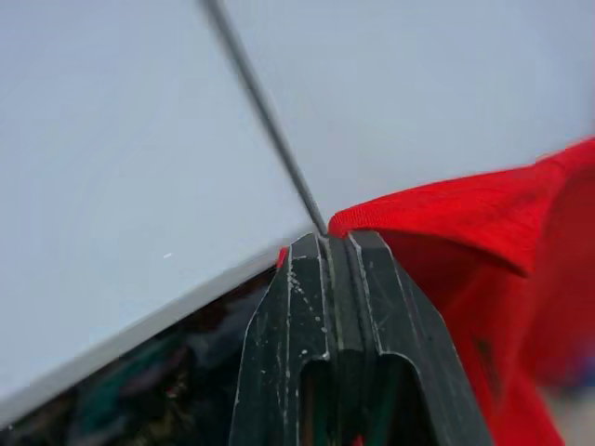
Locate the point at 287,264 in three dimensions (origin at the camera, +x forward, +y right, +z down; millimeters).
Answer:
(74, -2, 9)

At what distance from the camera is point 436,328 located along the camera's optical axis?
0.207 feet

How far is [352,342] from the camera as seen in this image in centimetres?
6.1

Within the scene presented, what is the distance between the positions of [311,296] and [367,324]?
11 millimetres

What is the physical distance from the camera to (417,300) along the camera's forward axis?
67mm

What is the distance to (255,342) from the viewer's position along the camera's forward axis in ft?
0.209

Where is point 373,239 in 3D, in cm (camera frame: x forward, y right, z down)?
(8.3, 1.7, 0.4)

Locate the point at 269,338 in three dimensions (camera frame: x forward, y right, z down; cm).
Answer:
(6.2, -0.5, 2.0)

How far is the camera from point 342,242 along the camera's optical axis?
0.085 m

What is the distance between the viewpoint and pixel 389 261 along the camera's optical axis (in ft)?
0.244

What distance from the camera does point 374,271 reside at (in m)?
0.071

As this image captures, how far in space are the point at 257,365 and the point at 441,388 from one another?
0.029 meters

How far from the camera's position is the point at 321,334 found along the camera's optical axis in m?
0.060

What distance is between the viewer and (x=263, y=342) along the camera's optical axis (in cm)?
6.2

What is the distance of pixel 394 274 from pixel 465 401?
25 millimetres
